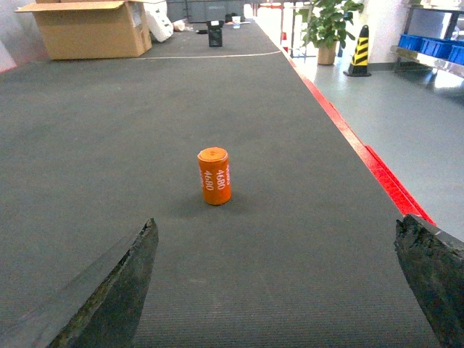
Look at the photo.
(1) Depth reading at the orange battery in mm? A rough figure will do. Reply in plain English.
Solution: Around 406 mm.
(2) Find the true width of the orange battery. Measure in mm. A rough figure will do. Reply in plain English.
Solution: I'd say 41 mm.
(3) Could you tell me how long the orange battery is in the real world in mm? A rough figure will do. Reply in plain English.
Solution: About 87 mm, I think.
